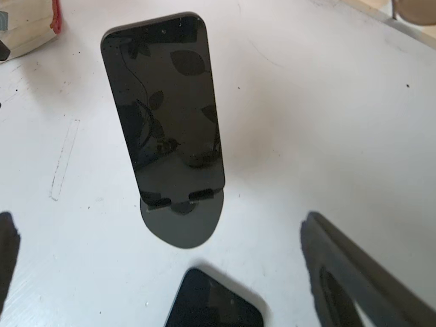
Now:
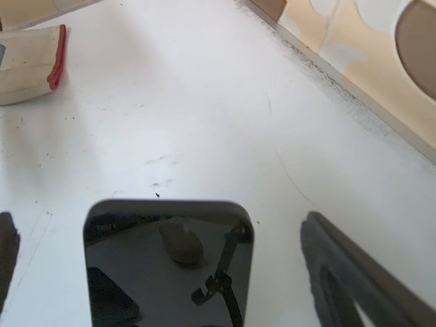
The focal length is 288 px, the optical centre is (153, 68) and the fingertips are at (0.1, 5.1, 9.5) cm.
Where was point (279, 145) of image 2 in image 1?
[250, 33]
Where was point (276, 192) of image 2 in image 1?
[250, 66]
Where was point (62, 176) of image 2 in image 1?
[81, 93]
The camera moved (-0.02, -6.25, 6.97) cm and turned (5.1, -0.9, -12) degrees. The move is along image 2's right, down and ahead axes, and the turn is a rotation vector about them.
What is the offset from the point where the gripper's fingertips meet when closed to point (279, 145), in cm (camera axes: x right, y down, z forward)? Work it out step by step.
Match in image 1: (250, 33)
Lens distortion: small, but non-square pixels can throw off triangulation
Depth by eye ≈ 32.2 cm
Right of the camera ≈ 14.1 cm
Down from the camera ≈ 8.1 cm
Offset = (right, down, depth) - fingertips = (14.1, 8.1, 32.2) - (0.1, 5.1, 9.5) = (14.0, 3.0, 22.7) cm
Between the fingers? no
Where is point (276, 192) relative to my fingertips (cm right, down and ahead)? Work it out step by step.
Match in image 1: (250, 66)
Lens distortion: small, but non-square pixels can throw off triangulation
Depth by eye ≈ 29.0 cm
Right of the camera ≈ 12.4 cm
Down from the camera ≈ 11.7 cm
Offset = (right, down, depth) - fingertips = (12.4, 11.7, 29.0) - (0.1, 5.1, 9.5) = (12.3, 6.6, 19.5) cm
Between the fingers? no
